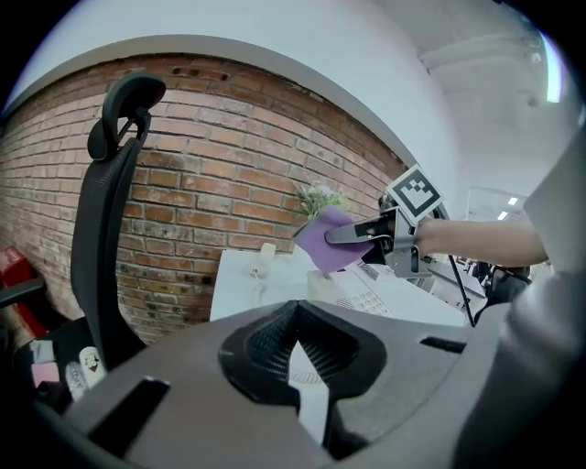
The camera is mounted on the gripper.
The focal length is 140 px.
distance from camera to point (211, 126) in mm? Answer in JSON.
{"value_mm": 350}
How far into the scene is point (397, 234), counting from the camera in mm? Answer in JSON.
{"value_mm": 162}
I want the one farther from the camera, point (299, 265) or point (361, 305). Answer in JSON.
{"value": "point (299, 265)"}
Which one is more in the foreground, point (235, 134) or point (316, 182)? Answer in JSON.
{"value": "point (235, 134)"}
